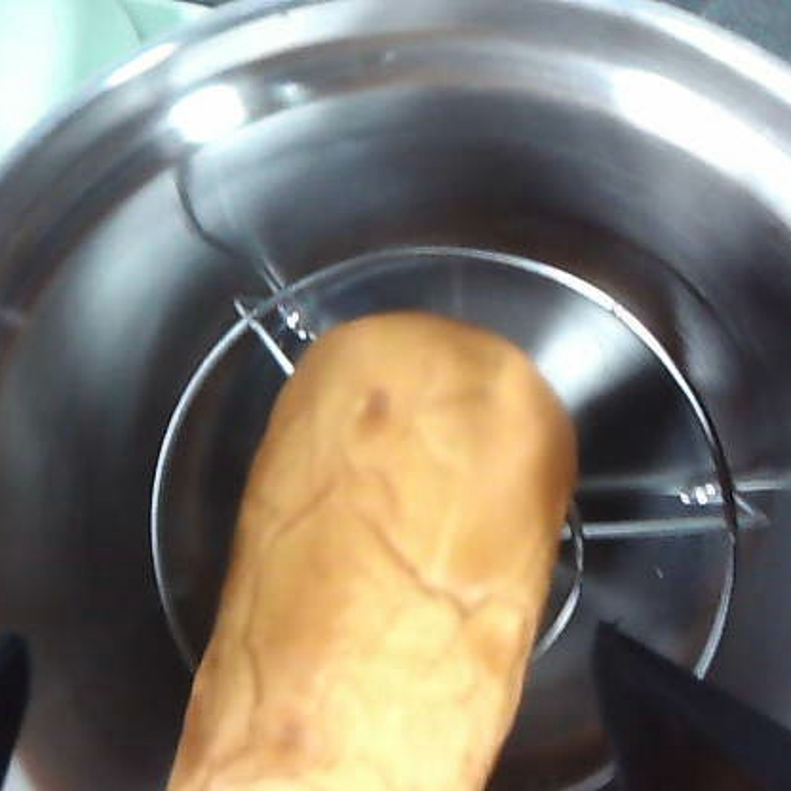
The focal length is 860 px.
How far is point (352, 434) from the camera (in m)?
0.111
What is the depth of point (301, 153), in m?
0.130
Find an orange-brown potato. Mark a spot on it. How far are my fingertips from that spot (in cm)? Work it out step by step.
Where the fingertips would meet: pixel (317, 659), depth: about 12.3 cm
Orange-brown potato: pixel (375, 601), depth: about 11.0 cm
Ahead = object depth - fingertip depth = 11.0 - 12.3 = -1.3 cm
Right of the fingertips: about 0.7 cm
Down from the fingertips: about -1.1 cm
Straight-line distance = sqrt(ahead^2 + right^2 + down^2) = sqrt((-1.3)^2 + 0.7^2 + (-1.1)^2) = 1.8 cm
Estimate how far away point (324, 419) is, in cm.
11.3
